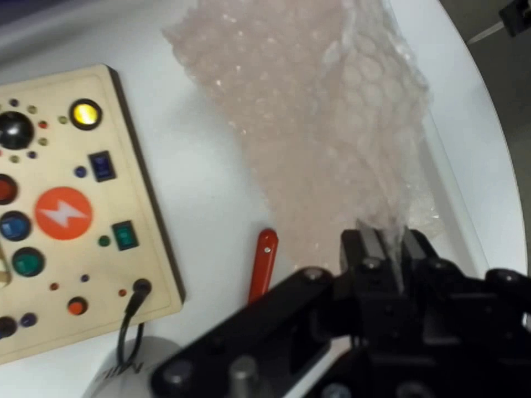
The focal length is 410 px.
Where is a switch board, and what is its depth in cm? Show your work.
Pixel: (60, 265)
Edge pixels: (8, 84), (84, 340)
Apparent size = √((84 − 8)² + (340 − 84)²) = 267 px
Actual size ≈ 20.4 cm
Depth = focal length × actual size ÷ apparent size = 410 × 20.4 ÷ 267 = 31.3 cm
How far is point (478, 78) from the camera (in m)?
0.373
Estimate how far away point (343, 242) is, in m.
0.156
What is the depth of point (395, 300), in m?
0.103
